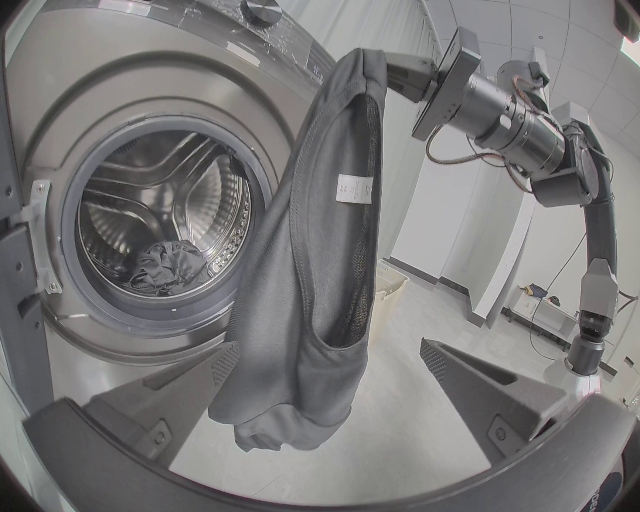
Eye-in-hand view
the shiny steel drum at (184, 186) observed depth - 422 mm
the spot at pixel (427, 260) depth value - 2195 mm
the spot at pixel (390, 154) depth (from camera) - 1444 mm
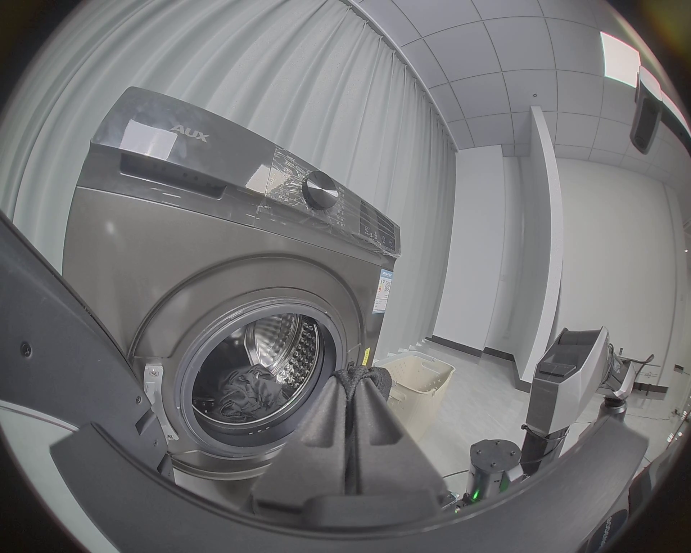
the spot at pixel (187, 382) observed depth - 174 mm
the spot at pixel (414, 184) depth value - 1466 mm
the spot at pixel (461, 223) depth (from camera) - 2237 mm
